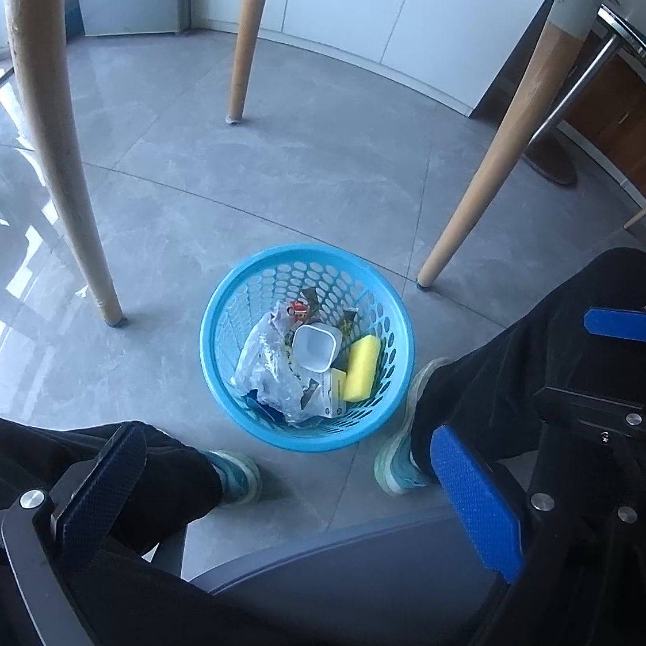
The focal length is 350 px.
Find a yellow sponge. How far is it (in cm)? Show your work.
Position in the image: (363, 367)
Edges: (355, 402), (367, 335)
Size in pixels = √((367 - 355)² + (402 - 335)²) = 68 px
True size ≈ 9.8 cm
Depth = focal length × true size / size in pixels = 350 × 9.8 / 68 = 50.4 cm
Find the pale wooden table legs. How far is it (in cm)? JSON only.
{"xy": [52, 122], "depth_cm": 21.5}
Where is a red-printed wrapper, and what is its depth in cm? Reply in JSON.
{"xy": [299, 309], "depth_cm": 52.8}
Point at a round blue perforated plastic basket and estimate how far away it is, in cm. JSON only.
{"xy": [306, 347], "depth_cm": 50.3}
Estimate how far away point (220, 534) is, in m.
0.555
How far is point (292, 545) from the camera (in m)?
0.188
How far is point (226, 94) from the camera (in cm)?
89.6
